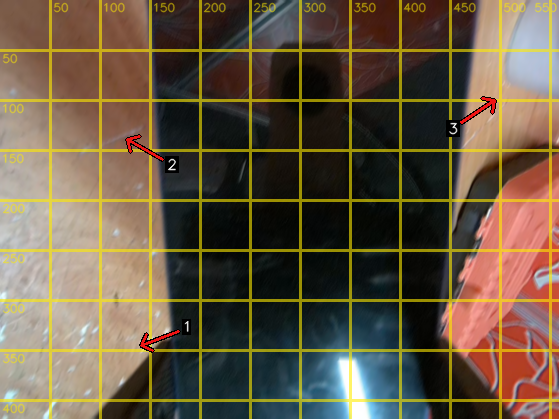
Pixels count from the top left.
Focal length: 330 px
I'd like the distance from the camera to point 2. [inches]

4.8

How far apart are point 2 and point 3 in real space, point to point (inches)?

11.7

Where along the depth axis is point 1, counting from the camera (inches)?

7.0

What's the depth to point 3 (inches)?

10.7

